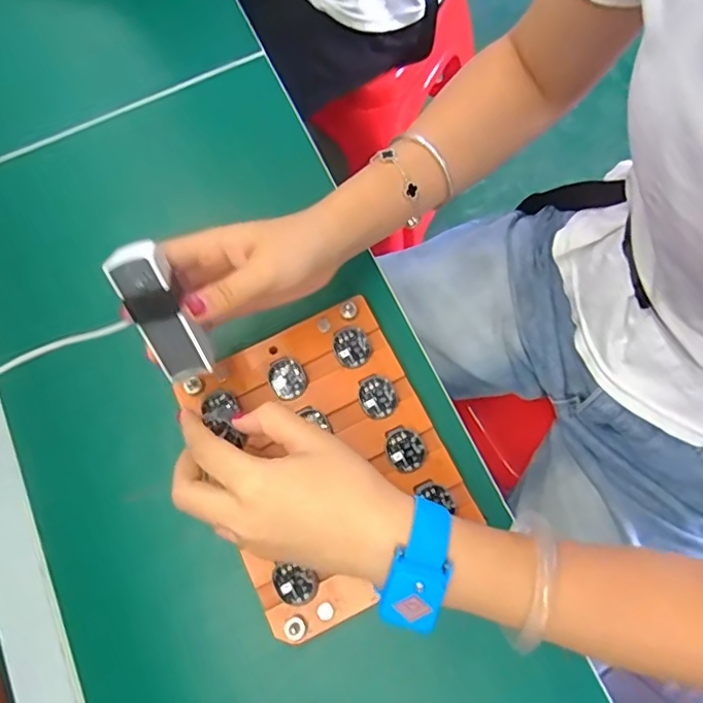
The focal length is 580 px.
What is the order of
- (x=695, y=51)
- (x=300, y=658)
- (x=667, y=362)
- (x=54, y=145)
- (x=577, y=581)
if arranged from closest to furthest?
(x=695, y=51) → (x=577, y=581) → (x=300, y=658) → (x=667, y=362) → (x=54, y=145)

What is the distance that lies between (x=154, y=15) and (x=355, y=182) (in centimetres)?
31.9

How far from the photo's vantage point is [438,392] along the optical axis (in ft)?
1.355

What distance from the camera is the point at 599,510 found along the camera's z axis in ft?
1.685

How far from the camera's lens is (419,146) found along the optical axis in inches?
15.06

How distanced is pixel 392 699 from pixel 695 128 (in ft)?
1.187

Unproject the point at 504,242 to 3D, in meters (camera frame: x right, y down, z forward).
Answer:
(0.148, -0.105, 0.560)

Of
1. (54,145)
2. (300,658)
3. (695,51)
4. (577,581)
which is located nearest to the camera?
(695,51)

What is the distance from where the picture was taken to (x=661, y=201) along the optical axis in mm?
289

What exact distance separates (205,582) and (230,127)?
1.271 feet

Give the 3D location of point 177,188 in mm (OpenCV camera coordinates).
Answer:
(-163, -153, 542)

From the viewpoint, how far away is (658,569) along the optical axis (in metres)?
0.292

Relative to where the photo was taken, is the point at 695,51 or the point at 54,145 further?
the point at 54,145

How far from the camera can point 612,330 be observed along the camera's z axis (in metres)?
0.438

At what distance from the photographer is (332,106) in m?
0.769

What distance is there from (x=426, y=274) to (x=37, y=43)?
410 mm

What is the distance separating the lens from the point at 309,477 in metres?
0.284

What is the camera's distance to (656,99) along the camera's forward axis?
268 mm

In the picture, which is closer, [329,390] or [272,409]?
[272,409]

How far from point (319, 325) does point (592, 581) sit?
0.231 metres

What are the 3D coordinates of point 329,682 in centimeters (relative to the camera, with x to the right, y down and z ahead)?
(-1.4, 21.2, 37.3)

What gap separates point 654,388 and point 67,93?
568 mm

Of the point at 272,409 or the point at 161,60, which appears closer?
the point at 272,409
